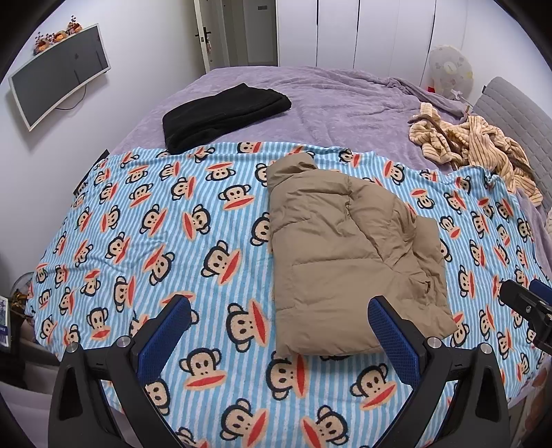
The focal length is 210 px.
- Please compare the spot at (x=112, y=180) and the spot at (x=189, y=261) and say which is nearer to the camera.
= spot at (x=189, y=261)
- what is distance between the spot at (x=114, y=265) and the spot at (x=303, y=340)
In centimetres, please.
= 42.9
- Camera distance of the spot at (x=417, y=163) (centimetres)?
= 57.3
- 30 cm: is the spot at (x=303, y=340) farther than that from the camera? Yes or no?
= No
